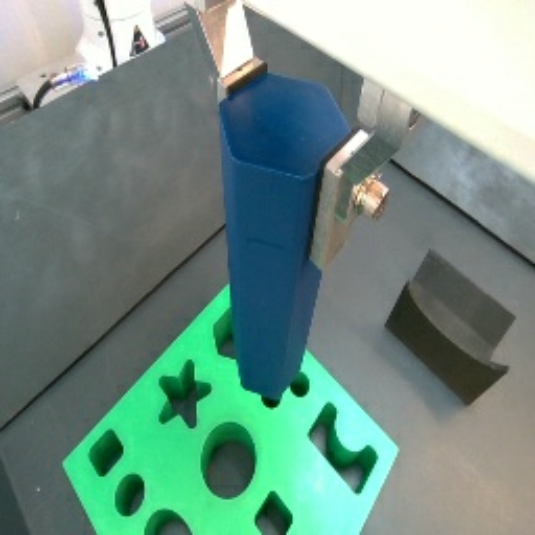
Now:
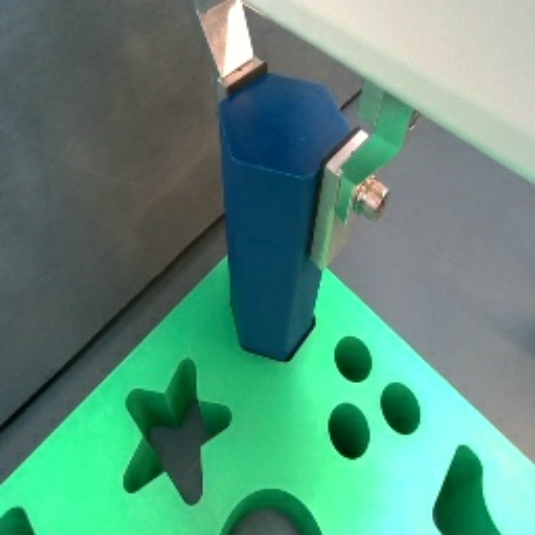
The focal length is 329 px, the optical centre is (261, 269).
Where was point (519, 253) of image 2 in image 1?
[380, 278]
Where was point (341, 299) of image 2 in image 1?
hidden
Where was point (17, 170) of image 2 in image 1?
[76, 233]
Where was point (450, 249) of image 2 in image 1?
[335, 275]
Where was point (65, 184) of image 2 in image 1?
[100, 239]
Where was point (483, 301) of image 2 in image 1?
[350, 308]
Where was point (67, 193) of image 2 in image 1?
[101, 243]
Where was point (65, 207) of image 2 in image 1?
[100, 251]
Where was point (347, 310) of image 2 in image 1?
hidden
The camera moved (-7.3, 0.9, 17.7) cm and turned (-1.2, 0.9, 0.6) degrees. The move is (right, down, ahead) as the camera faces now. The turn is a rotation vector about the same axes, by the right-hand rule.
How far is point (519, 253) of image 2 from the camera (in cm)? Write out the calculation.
In image 1: (380, 278)
Lens distortion: small
Corrected for the turn = (380, 278) rotated by (1.2, -0.9, -0.6) degrees = (374, 270)
Parallax in x = 374 - 519 = -145 px
Pixels from centre = 374 - 261 = 113 px
Depth = (focal length * move right - pixels from centre * move ahead) / parallax = (329 * (-7.3) - 113 * 17.7) / (-145) = (-2401.7 - 2000.1) / (-145) = -4401.8 / (-145) = 30.4 cm
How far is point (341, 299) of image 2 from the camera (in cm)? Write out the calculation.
In image 1: hidden, so can't triangulate
Estimated depth ≈ 20.8 cm
